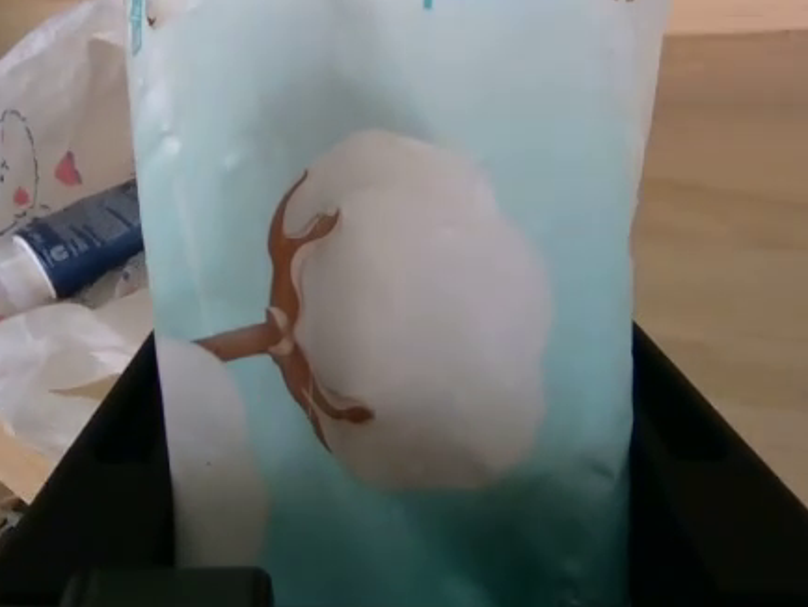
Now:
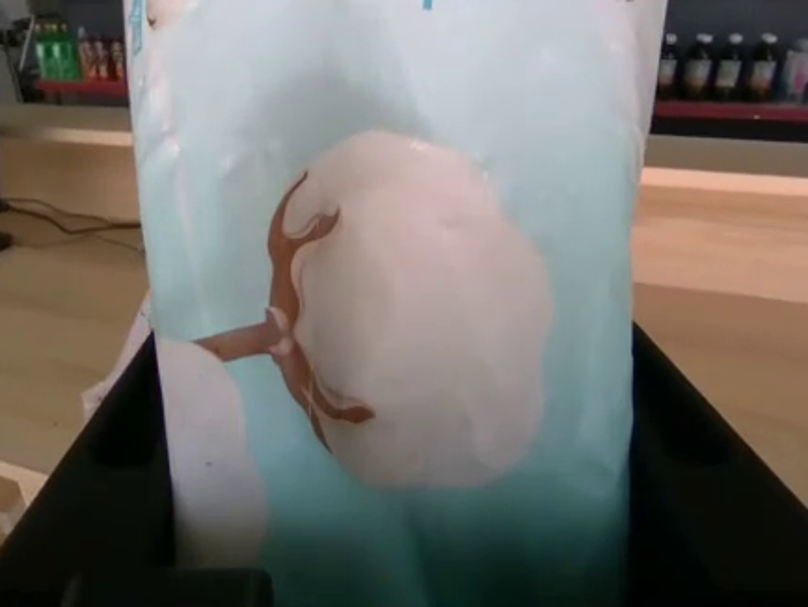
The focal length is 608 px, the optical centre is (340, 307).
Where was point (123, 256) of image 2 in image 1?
hidden
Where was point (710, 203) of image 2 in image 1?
out of view
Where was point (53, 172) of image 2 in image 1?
out of view
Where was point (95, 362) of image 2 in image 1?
out of view
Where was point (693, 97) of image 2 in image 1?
out of view
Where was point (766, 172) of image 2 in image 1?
out of view
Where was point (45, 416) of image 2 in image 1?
out of view
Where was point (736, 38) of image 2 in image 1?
out of view
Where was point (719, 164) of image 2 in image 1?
out of view
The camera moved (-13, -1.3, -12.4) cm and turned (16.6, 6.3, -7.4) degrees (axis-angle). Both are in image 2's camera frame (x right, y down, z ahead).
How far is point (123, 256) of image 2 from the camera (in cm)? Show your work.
Same point in image 1: hidden, so can't triangulate
Estimated depth ≈ 82.0 cm
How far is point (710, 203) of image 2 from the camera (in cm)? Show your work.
Same point in image 1: out of view, so can't triangulate
Estimated depth ≈ 61.9 cm
